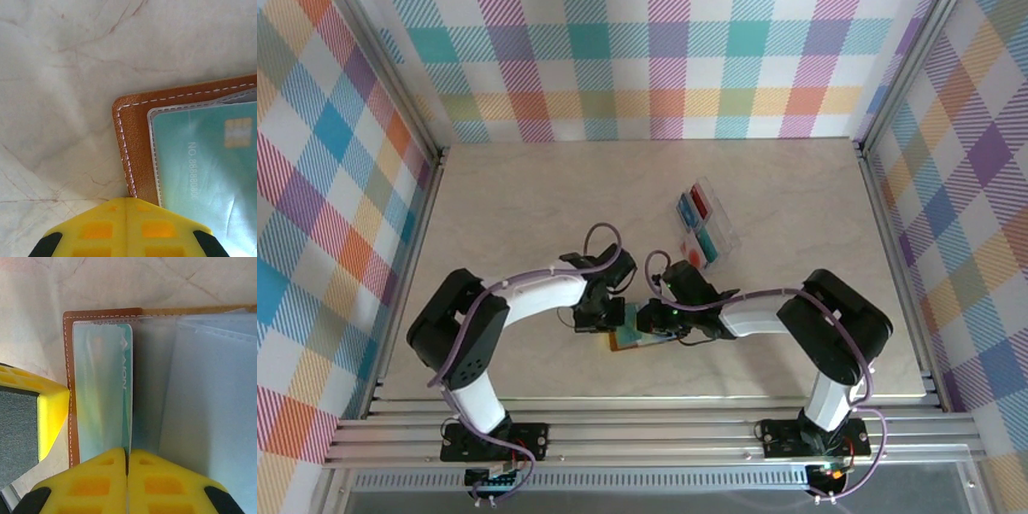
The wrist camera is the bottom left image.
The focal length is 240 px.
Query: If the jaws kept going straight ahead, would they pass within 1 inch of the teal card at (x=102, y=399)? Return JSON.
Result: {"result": true}
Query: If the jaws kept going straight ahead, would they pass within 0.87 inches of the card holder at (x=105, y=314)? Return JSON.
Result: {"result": false}
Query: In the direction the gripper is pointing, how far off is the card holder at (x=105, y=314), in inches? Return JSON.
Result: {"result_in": 1.8}
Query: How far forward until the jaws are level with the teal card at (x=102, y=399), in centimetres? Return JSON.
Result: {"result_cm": 3.1}
